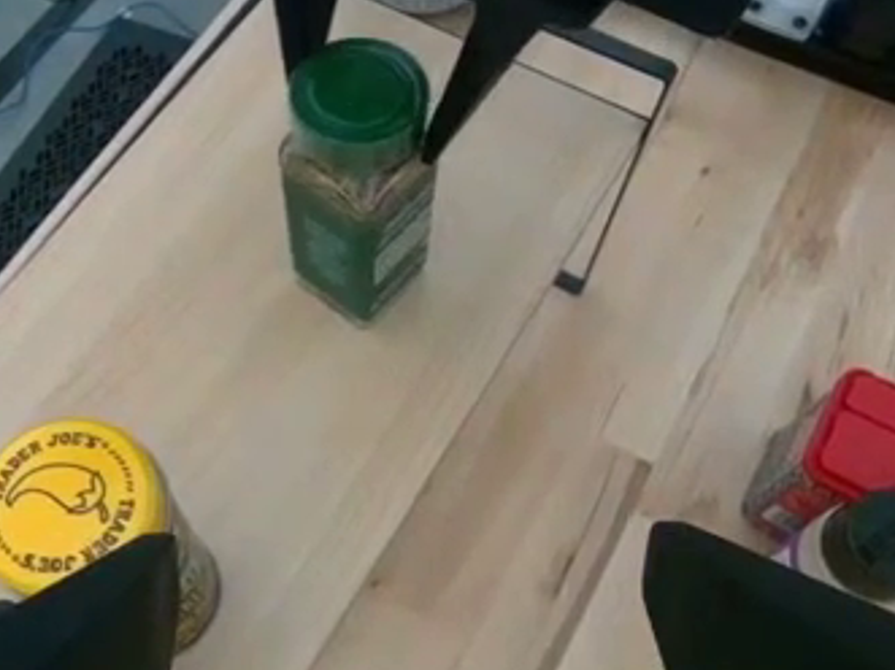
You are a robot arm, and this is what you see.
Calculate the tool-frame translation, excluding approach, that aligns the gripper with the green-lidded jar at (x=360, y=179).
You'd move 0.1 in to the left and 1.3 in up.
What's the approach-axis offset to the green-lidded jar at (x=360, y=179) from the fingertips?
7.8 in along the approach axis.
